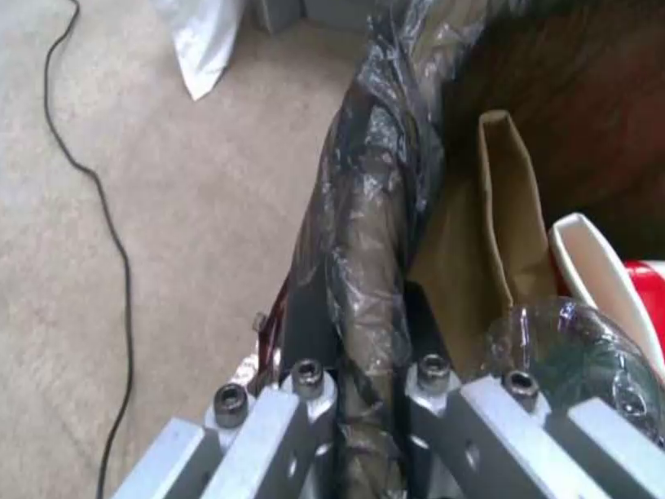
If you stretched a string from the spot at pixel (118, 77) straight to the spot at pixel (275, 236), how long would it be?
Answer:
49.6 cm
In this image, which is closer: the spot at pixel (275, 236) or the spot at pixel (438, 107)?
Answer:
The spot at pixel (438, 107)
Quick one: depth of the spot at pixel (595, 90)?
Answer:
19.0 cm
For the log: distance between the spot at pixel (266, 14) and the spot at pixel (202, 40)?
Answer:
15.6 cm
Estimate the true distance between the spot at pixel (438, 107) and the spot at pixel (430, 43).
Answer:
1.9 cm
Along the viewing direction, how far away is the spot at pixel (118, 77)?
Answer:
83.3 cm
